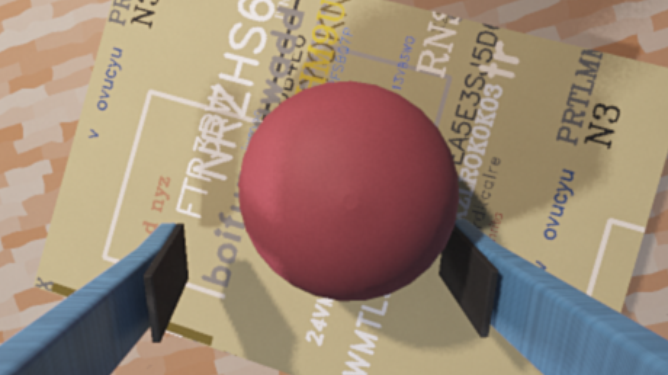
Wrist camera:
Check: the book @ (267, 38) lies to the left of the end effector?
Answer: Yep.
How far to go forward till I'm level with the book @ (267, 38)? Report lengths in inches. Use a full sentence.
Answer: Along the gripper's pointing direction, the book @ (267, 38) lies ahead of the fingertips by 2 in.
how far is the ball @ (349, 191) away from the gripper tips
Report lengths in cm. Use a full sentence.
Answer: Distance from the claw tips to the ball @ (349, 191) is estimated at 5 cm.
